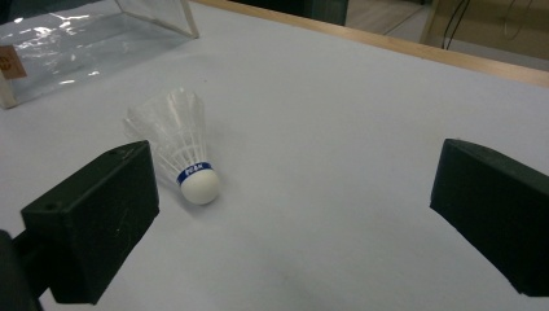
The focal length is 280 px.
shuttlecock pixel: (181, 147)
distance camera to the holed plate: not in frame
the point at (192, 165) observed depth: 18.8 centimetres
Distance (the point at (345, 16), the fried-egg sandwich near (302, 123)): not in view
